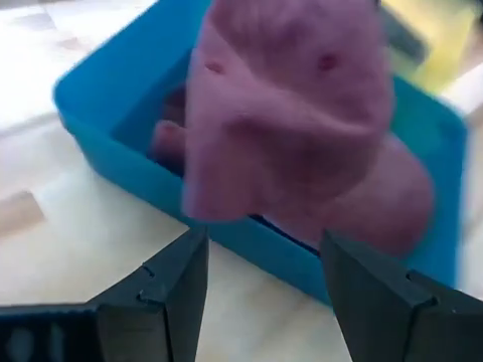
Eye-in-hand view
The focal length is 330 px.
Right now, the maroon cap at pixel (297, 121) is 0.064 meters from the gripper tips.
